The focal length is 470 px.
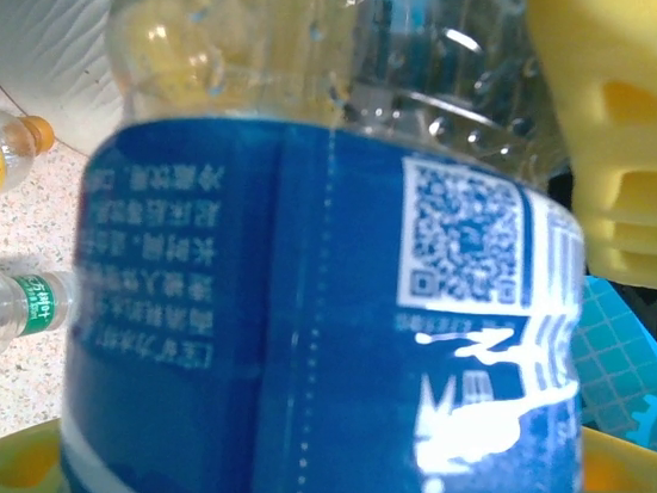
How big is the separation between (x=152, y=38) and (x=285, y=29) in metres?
0.019

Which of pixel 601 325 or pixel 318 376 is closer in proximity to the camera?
pixel 318 376

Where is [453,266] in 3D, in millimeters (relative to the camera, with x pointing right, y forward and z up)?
(13, 49, -2)

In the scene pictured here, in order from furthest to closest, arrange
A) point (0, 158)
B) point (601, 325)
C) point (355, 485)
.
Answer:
point (601, 325)
point (0, 158)
point (355, 485)

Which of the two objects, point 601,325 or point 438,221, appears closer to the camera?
point 438,221

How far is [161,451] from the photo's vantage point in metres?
0.047

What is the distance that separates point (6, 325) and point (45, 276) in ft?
0.175

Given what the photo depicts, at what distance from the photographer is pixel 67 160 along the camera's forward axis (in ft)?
1.423

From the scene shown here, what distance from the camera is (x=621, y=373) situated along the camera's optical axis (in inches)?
23.63

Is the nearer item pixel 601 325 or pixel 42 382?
pixel 42 382

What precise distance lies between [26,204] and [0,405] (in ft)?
0.548

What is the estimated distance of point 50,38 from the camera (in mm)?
378

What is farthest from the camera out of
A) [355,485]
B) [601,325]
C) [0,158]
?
[601,325]

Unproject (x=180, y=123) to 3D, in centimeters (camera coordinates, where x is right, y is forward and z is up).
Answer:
(-1.6, 4.9, 1.3)

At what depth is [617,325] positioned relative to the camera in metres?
0.590

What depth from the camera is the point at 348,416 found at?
4.5cm

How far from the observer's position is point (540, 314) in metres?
0.055

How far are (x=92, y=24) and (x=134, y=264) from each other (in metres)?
0.403

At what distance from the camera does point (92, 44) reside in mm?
377

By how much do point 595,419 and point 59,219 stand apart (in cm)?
68.3

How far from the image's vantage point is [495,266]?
0.051m

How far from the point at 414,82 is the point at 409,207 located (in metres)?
0.018

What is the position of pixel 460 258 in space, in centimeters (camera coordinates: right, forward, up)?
(1.4, 4.9, -0.1)
